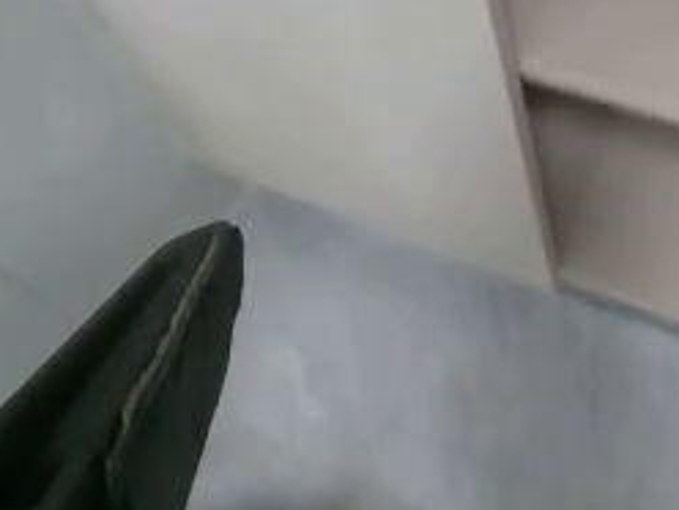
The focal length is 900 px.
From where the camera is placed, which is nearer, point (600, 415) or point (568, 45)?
point (568, 45)

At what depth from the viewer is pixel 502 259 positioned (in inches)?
31.66

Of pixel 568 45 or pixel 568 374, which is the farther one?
pixel 568 374

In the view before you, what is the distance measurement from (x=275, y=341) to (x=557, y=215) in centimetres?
34.5

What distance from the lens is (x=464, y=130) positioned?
2.092 feet

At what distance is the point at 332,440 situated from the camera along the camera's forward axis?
0.926 m

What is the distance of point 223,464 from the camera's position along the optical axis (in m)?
0.954

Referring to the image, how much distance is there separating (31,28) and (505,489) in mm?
574

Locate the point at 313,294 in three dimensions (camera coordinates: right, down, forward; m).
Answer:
(-0.023, 0.043, 1.007)

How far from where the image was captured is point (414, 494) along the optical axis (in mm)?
872

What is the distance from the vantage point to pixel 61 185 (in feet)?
2.922

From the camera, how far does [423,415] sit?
907mm

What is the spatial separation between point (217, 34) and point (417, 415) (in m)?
0.419

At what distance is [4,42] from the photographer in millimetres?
790

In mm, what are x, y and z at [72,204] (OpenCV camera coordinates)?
(-241, -47, 908)

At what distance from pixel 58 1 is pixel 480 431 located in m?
0.534

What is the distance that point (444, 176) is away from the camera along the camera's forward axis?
28.44 inches

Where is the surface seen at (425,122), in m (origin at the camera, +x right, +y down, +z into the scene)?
(0.064, -0.096, 0.654)

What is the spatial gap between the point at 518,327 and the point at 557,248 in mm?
138

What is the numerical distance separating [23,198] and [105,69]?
0.443 feet

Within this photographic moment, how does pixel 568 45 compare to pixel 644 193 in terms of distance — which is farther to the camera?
pixel 644 193
